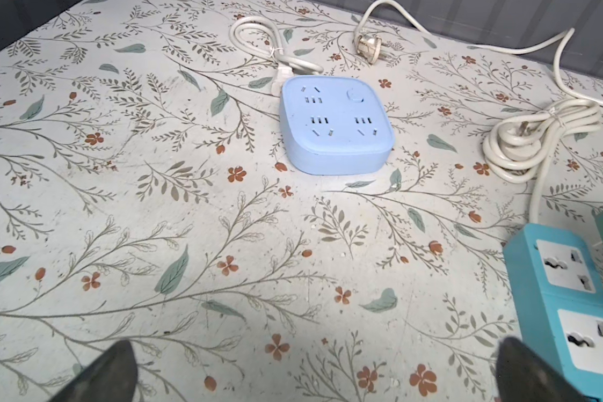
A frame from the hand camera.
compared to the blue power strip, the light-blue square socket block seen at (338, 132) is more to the left in this shot.
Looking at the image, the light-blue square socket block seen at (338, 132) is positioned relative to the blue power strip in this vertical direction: up.
